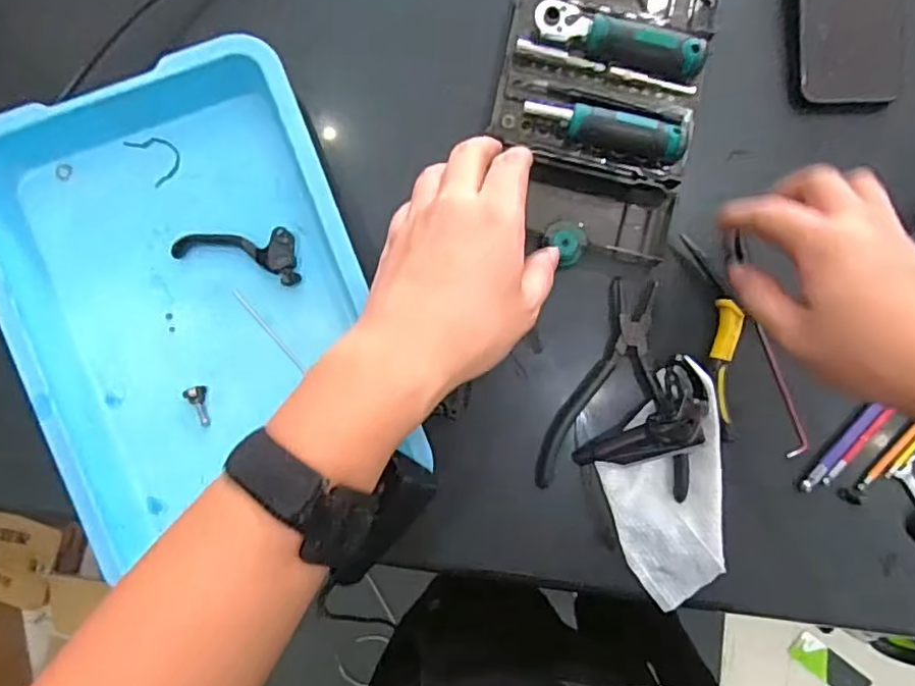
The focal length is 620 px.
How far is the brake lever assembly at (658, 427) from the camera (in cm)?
42.8
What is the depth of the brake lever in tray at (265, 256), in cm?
42.8
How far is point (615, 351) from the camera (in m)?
0.432
